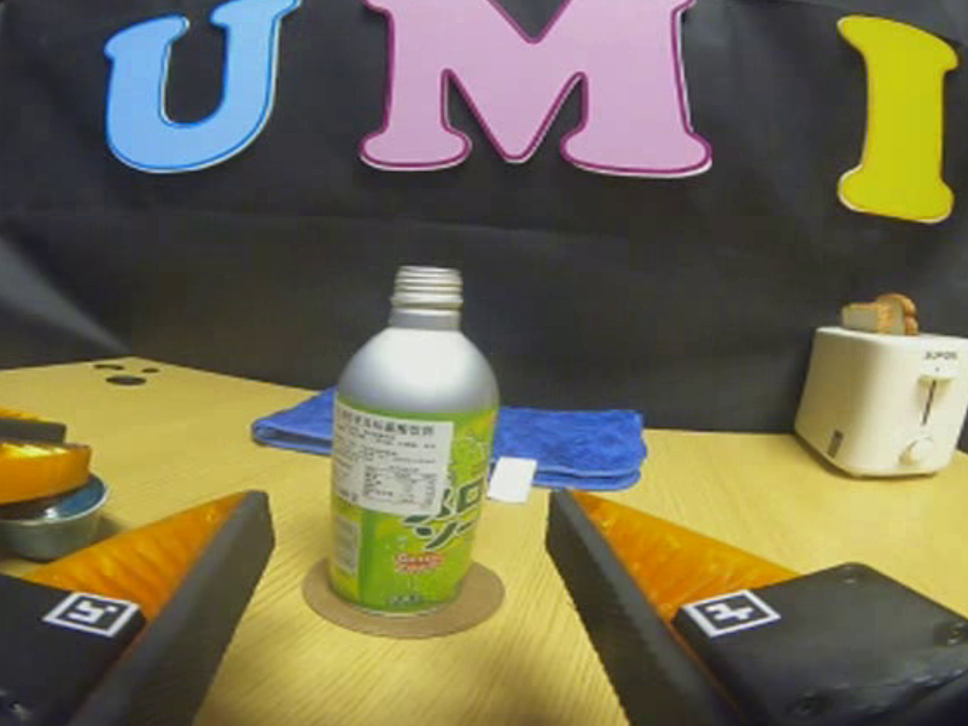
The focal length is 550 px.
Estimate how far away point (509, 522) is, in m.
0.34
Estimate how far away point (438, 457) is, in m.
0.21
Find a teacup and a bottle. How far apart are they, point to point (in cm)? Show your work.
Teacup: pixel (45, 522), depth ≈ 20.5 cm
Bottle: pixel (413, 476), depth ≈ 20.8 cm
Offset in the image plane ≈ 18.8 cm
Depth offset = 20.8 − 20.5 = 0.3 cm
Total distance = √(offset in the image plane² + depth offset²) = √(18.8² + 0.3²) = 18.8 cm
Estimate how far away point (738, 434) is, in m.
0.53
